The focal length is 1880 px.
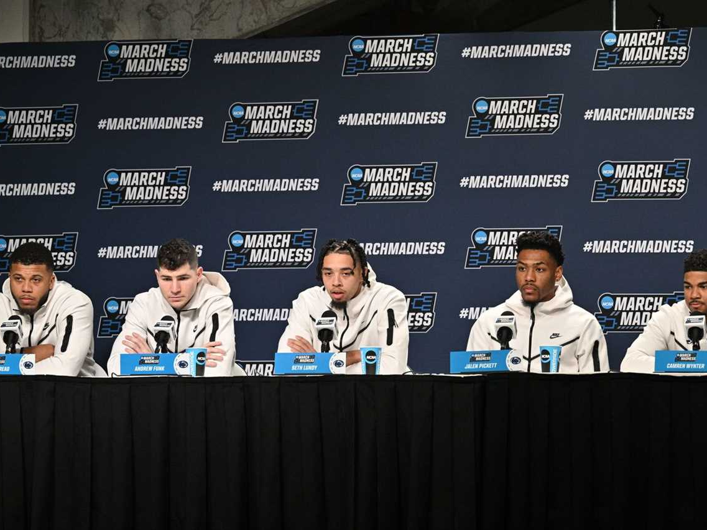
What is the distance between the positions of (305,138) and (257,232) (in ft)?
2.09

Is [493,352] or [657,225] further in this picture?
[657,225]

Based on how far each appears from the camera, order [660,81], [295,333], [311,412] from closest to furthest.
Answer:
1. [311,412]
2. [295,333]
3. [660,81]

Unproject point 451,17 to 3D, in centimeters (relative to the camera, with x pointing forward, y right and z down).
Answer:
(1168, 61, -154)

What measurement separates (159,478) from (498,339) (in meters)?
1.80

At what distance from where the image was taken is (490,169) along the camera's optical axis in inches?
426

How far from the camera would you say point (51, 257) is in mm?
9404

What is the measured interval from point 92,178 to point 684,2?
3707 mm

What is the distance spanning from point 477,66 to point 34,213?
277cm

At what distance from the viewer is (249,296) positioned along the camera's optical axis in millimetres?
10979

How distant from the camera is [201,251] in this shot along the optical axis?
434 inches

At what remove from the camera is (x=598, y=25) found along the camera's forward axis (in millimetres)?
11479

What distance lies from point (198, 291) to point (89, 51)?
2.65 m

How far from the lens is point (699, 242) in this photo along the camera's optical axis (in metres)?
10.5

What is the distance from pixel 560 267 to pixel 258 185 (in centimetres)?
253

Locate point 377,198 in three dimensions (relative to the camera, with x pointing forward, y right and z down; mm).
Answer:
(10914, 141, -387)

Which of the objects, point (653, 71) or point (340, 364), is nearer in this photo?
point (340, 364)

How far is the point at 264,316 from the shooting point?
1092cm

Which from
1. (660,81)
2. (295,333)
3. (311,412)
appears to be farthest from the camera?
(660,81)

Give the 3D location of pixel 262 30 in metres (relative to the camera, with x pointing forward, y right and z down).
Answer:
(12.17, -0.59, -1.52)

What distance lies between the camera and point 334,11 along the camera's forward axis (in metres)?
12.0

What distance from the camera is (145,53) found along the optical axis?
37.3 ft

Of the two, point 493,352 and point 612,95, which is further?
point 612,95
